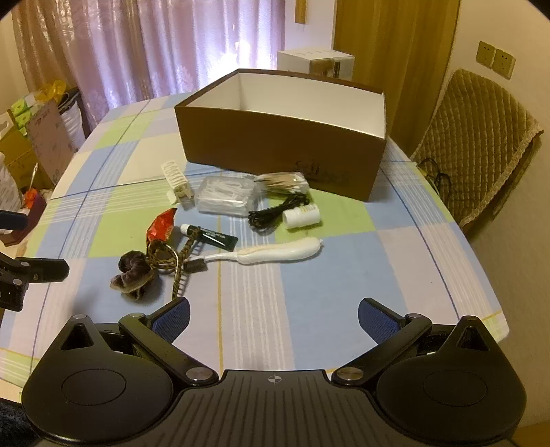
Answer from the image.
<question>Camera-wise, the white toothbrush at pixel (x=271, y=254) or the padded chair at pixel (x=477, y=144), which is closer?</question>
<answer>white toothbrush</answer>
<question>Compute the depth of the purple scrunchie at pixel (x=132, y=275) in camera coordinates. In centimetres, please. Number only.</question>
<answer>26.2</answer>
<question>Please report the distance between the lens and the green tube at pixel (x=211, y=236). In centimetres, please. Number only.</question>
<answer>33.7</answer>
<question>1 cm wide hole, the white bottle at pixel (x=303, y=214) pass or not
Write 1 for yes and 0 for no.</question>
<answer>0</answer>
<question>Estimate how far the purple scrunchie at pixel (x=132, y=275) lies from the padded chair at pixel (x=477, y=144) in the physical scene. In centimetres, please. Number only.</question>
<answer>96.3</answer>
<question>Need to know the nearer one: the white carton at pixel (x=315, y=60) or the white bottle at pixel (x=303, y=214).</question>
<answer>white bottle</answer>
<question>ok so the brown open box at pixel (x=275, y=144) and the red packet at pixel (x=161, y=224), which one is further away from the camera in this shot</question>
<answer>brown open box</answer>
